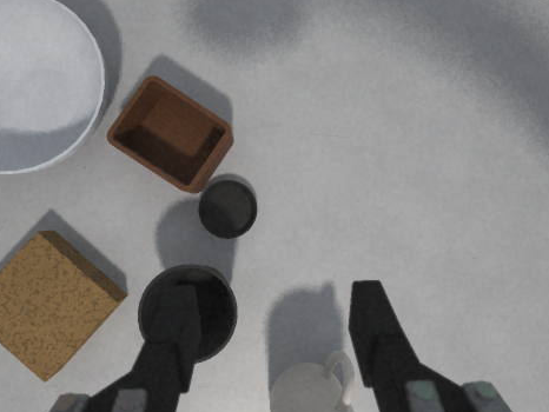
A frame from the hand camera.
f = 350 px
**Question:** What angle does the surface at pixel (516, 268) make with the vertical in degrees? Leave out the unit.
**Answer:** 90

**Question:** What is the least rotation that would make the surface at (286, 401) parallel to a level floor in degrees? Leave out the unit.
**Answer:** 90

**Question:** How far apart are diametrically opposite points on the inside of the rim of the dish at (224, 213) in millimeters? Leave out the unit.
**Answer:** 61

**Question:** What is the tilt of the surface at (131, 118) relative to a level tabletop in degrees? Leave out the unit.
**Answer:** 89

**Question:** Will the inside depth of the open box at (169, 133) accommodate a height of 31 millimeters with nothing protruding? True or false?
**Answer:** true

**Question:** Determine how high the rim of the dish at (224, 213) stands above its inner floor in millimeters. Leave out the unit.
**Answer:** 8

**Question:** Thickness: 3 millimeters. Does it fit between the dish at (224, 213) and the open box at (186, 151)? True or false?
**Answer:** true

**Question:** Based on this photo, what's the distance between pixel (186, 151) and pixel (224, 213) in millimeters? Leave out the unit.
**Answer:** 81

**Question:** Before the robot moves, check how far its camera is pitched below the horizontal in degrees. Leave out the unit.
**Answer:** 87

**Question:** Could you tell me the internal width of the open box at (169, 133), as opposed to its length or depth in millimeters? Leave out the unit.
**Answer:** 71

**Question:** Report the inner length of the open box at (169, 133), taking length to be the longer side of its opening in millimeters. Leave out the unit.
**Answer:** 90

